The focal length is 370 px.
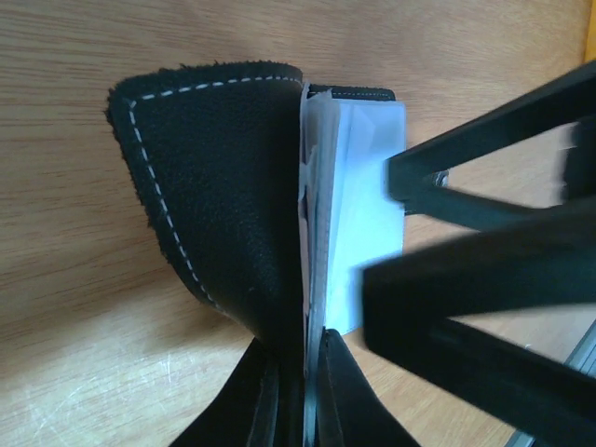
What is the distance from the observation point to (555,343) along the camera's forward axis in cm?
41.9

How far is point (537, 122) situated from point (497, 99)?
16.8 centimetres

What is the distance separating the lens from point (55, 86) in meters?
0.090

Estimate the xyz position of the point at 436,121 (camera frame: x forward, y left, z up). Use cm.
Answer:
(20.2, -7.9, 5.5)

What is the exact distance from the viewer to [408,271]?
0.184 feet

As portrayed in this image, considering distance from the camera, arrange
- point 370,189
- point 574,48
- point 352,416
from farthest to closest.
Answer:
point 574,48, point 370,189, point 352,416

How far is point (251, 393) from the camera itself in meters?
0.060

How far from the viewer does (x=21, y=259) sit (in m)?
0.090

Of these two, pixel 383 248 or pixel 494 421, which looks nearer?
pixel 383 248

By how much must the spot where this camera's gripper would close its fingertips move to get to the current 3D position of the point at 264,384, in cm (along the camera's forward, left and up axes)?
(-3.1, 0.6, 0.5)

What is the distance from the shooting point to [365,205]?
146 millimetres

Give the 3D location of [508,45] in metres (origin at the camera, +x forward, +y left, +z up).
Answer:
(0.251, -0.149, 0.122)

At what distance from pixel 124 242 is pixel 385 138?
10.4cm

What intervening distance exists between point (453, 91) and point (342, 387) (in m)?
0.199

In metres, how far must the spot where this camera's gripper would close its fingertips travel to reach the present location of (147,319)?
0.049

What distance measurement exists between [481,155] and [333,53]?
0.239ft

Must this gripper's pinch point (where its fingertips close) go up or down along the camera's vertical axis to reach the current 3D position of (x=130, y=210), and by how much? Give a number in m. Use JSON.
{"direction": "up", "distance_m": 0.037}

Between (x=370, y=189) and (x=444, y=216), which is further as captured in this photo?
(x=370, y=189)

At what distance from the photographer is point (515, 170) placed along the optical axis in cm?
28.4

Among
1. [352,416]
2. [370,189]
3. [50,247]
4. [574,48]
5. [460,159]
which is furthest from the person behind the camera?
[574,48]

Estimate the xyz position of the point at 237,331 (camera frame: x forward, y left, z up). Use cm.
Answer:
(13.3, 2.1, -4.0)

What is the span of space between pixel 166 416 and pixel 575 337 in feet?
1.818

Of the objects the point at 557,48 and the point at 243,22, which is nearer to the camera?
the point at 243,22

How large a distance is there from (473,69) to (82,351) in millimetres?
247

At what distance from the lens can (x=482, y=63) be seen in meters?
0.230

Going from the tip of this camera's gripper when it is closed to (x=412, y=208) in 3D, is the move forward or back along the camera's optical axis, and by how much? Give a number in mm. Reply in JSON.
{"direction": "forward", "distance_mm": 33}

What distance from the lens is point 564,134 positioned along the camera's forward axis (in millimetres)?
353
